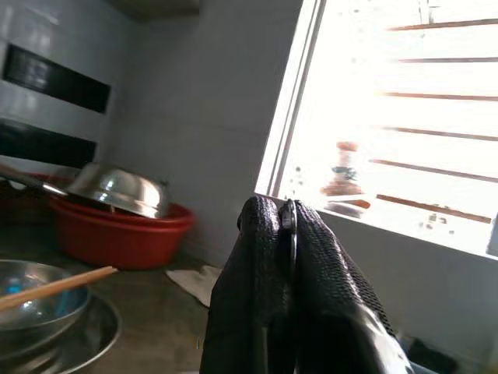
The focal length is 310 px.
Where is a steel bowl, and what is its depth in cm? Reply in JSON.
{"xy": [110, 185], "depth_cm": 58.6}
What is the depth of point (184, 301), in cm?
50.7
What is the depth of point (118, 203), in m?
0.570
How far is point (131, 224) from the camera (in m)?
0.544
